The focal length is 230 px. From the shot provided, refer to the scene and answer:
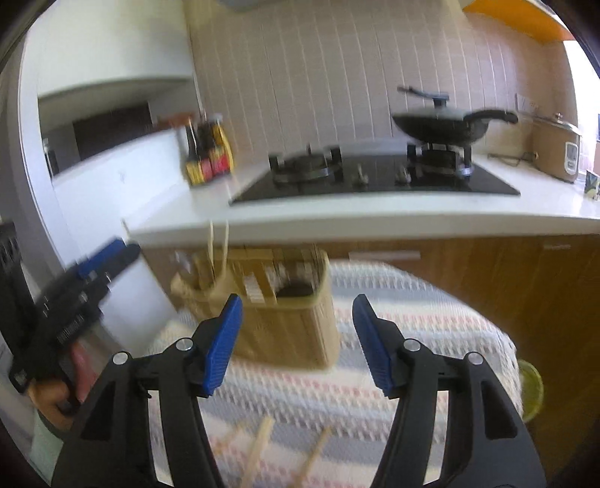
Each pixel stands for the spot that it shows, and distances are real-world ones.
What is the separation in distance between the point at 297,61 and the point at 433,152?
632 millimetres

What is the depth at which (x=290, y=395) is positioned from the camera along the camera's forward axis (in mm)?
254

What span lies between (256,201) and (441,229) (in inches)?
15.74

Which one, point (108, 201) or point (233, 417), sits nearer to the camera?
point (233, 417)

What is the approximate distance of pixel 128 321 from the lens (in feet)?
1.775

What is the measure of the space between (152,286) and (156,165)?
1.385 ft

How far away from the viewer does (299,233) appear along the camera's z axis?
436 millimetres

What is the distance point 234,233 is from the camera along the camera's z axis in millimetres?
470

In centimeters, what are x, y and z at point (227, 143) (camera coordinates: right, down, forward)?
(-31.9, -45.3, 93.3)

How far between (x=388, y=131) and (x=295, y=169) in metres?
0.462

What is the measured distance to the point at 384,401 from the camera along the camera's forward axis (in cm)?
21.8

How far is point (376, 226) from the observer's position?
392 millimetres

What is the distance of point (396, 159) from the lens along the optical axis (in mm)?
660

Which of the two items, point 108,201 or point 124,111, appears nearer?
point 108,201

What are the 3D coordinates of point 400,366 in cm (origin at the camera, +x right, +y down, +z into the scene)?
(3.5, 4.3, 6.7)

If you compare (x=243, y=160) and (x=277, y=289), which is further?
(x=243, y=160)

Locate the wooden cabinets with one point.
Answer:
(525, 285)

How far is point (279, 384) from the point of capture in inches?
10.63
